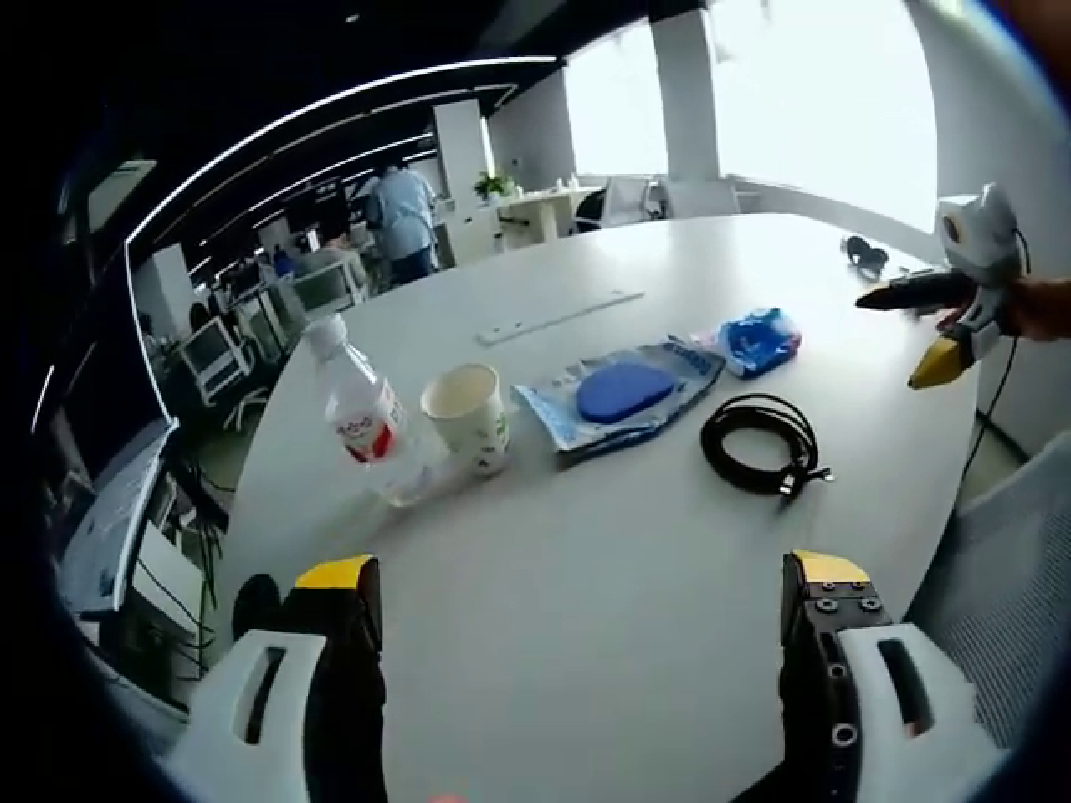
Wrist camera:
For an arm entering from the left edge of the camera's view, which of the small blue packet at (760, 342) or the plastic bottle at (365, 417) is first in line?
The plastic bottle
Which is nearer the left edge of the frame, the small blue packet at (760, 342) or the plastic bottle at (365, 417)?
The plastic bottle
